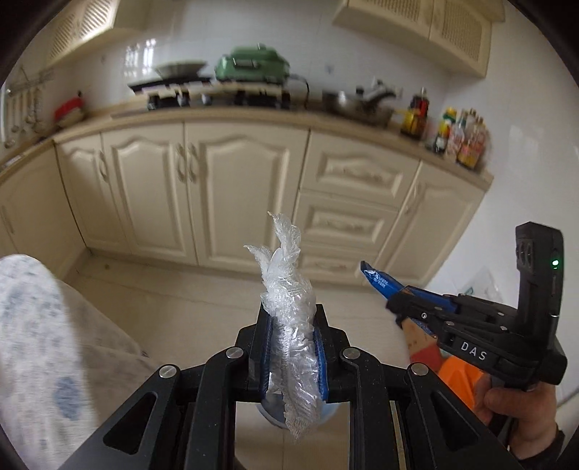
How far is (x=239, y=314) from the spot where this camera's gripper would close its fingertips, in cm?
89.3

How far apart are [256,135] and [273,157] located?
0.315 feet

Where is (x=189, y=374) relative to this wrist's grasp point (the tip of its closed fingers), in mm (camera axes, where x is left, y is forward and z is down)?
(40, -57, 13)

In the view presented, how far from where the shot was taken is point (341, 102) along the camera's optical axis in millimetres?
748

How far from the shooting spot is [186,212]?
0.860 m

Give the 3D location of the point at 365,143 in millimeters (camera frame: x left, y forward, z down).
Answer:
(-246, 660, -364)

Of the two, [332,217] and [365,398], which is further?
[332,217]

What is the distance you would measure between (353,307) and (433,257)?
1.665 ft

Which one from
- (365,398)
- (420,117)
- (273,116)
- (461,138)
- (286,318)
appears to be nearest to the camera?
(365,398)

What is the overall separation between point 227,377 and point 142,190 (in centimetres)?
97.6

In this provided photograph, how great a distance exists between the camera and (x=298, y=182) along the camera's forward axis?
2.529 feet

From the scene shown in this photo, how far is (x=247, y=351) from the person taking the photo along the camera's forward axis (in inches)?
3.41

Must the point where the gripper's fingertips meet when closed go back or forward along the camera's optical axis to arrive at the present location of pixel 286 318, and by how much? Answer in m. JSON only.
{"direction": "back", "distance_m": 0.022}

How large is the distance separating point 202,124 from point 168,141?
0.146 metres

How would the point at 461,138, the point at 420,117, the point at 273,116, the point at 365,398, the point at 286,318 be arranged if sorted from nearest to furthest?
the point at 365,398, the point at 286,318, the point at 273,116, the point at 461,138, the point at 420,117

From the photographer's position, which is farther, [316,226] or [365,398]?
[316,226]

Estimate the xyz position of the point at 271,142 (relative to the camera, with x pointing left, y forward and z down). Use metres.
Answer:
(0.063, 0.670, -0.359)

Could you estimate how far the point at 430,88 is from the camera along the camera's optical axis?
0.867 metres

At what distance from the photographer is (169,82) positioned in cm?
57.8

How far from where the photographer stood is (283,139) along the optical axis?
0.662 meters

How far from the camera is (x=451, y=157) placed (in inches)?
31.33

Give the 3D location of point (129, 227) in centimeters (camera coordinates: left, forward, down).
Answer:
(79.5, 90.9, -12.9)

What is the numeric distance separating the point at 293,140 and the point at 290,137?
0.60 inches

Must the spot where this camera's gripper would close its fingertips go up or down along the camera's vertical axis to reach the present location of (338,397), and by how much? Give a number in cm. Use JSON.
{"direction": "down", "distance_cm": 1.8}

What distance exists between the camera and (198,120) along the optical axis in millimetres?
602

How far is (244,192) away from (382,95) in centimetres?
60.5

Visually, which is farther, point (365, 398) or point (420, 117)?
point (420, 117)
